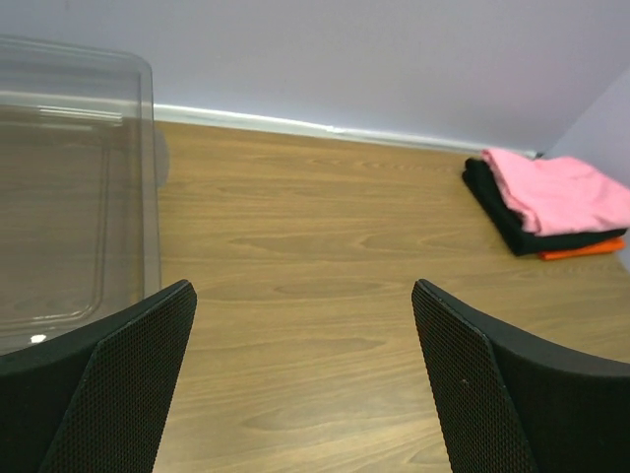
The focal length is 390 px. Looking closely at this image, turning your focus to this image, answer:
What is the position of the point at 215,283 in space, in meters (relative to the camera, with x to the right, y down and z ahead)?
(-0.122, 0.049, 0.455)

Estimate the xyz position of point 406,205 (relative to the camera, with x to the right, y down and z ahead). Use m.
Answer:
(0.147, -0.061, 0.644)

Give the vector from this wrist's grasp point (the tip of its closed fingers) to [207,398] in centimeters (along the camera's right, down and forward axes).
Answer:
(-10.3, 13.8, 22.8)

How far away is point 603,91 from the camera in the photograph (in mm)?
805

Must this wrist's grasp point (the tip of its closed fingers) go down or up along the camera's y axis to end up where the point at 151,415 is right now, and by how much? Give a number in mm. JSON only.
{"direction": "down", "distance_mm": 34}

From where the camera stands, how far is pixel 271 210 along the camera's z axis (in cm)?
54.9

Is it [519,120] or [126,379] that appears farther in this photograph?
[519,120]

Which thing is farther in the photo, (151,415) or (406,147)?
(406,147)

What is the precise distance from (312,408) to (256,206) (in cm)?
27.9

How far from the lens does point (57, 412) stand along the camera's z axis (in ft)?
0.239

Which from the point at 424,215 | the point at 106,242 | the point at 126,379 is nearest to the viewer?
the point at 126,379

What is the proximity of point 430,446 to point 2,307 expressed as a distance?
45.9 cm

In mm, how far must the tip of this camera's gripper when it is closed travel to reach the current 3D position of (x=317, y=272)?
359

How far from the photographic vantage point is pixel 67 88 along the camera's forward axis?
537 millimetres

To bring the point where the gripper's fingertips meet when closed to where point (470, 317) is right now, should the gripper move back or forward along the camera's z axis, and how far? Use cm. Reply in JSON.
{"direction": "back", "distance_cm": 4.8}

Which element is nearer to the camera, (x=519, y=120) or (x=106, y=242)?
(x=106, y=242)

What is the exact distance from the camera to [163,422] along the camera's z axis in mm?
122

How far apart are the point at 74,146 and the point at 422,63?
56.0 cm

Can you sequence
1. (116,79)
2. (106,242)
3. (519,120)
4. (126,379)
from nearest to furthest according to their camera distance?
(126,379), (106,242), (116,79), (519,120)

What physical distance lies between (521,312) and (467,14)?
0.473m

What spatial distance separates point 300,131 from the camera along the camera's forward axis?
2.250 feet

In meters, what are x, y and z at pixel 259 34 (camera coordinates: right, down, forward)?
(-0.087, -0.306, 0.565)

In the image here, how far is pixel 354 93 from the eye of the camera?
68.2cm

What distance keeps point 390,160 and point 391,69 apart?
154mm

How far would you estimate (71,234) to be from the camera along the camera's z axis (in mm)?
437

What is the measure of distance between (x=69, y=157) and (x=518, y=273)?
2.246 ft

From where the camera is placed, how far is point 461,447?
0.101m
